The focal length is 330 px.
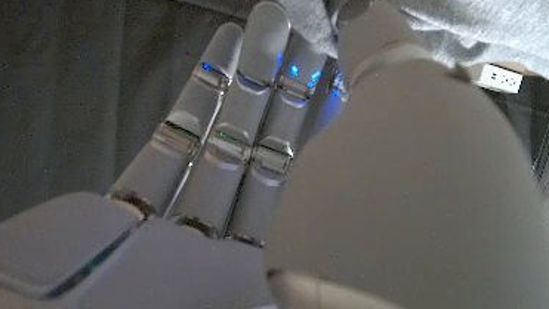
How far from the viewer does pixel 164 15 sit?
0.661m

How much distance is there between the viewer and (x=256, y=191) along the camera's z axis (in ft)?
0.389

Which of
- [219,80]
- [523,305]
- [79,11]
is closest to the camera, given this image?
[523,305]

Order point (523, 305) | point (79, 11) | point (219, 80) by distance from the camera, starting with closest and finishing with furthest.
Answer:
point (523, 305) → point (219, 80) → point (79, 11)

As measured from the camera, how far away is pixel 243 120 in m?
0.124

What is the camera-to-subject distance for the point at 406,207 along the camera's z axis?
1.98 inches

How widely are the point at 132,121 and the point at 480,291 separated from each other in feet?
2.364

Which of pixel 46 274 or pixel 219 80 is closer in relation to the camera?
pixel 46 274

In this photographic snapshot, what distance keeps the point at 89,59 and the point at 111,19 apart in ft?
0.277

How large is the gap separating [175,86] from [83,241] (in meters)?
0.665

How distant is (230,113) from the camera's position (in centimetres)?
12.4

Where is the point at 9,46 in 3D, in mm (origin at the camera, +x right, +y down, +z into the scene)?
(-492, -185, 614)

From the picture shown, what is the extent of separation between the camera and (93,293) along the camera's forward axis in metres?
0.054

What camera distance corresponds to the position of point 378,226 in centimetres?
5.0

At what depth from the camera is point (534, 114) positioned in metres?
0.971

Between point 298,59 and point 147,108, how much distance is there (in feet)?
2.039

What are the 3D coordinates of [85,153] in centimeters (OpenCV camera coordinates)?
(-38.9, -0.2, 67.5)

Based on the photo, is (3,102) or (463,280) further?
(3,102)

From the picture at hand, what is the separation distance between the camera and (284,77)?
12.9 centimetres

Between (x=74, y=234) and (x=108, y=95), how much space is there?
681mm

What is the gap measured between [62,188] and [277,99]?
2.322 ft

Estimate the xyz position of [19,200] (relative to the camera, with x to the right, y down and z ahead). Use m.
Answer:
(-0.515, 0.086, 0.665)

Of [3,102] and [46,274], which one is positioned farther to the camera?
[3,102]
